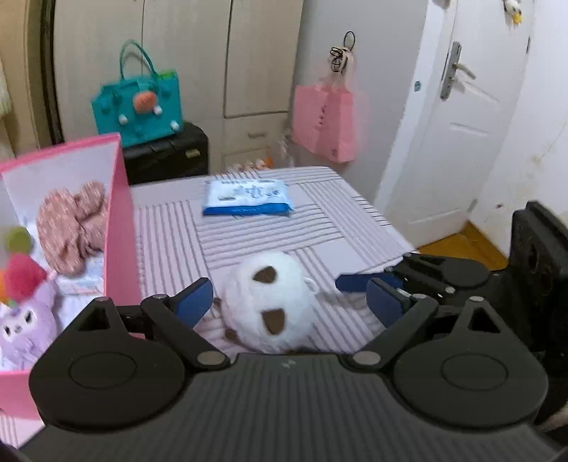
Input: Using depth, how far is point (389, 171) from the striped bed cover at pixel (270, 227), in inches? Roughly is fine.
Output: 26 in
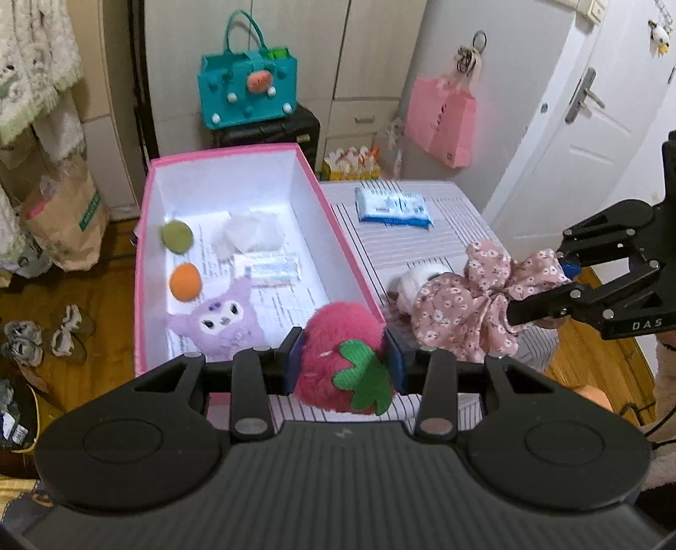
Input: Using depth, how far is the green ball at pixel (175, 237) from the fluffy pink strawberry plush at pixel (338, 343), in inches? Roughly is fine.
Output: 13 in
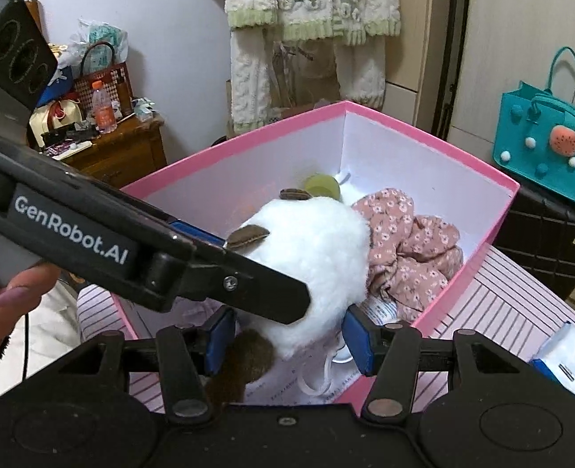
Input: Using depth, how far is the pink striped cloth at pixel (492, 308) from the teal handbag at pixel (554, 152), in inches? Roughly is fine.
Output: 23 in
